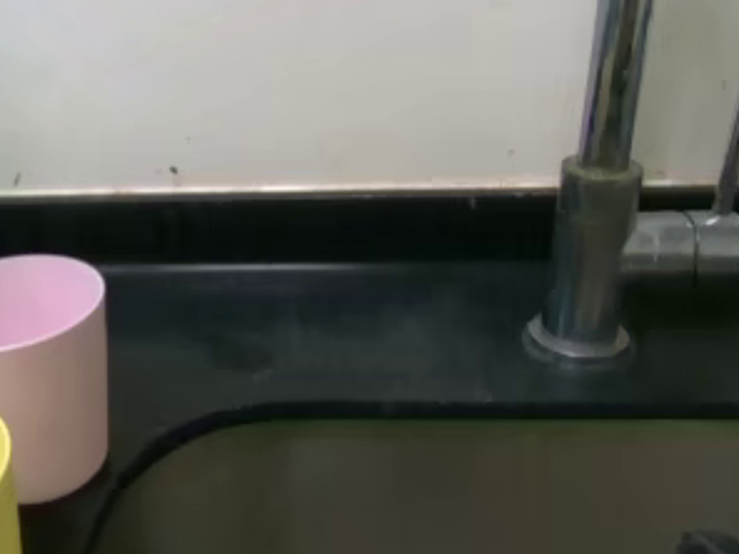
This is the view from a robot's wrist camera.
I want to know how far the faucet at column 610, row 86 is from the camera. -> 39.0 centimeters
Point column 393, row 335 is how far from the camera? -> 45.7 centimeters
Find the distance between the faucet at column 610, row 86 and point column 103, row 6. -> 27.9 centimeters
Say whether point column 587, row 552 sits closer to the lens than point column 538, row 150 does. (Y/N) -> Y
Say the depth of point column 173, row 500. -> 36.9 centimeters
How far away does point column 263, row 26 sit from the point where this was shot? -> 46.7 centimeters
